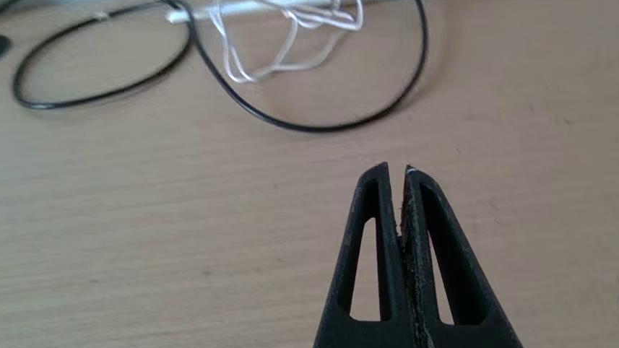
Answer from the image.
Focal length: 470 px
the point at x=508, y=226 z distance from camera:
0.284 metres
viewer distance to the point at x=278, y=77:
0.429 metres
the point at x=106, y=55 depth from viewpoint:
0.499 metres
